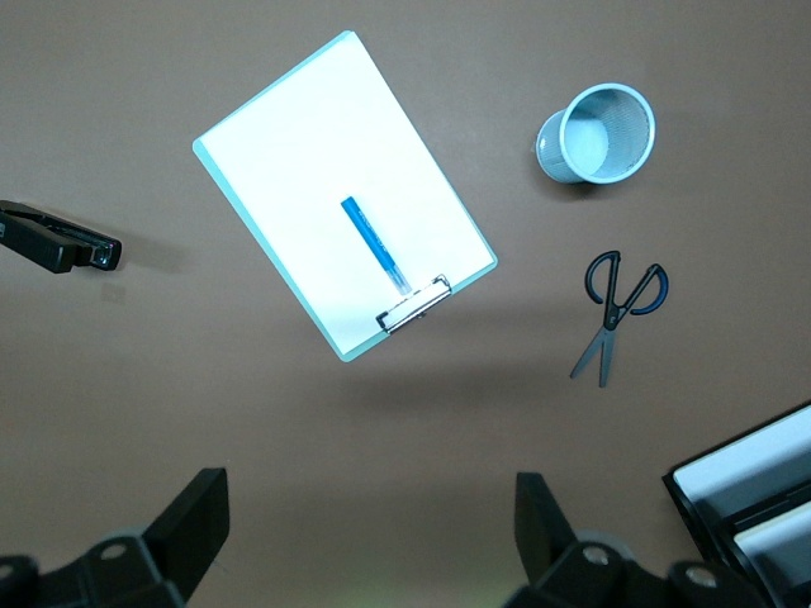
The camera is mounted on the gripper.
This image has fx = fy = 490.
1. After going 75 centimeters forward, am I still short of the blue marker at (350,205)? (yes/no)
No.
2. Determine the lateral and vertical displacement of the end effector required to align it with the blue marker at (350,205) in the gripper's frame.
It's 5.1 centimeters left and 12.7 centimeters up.
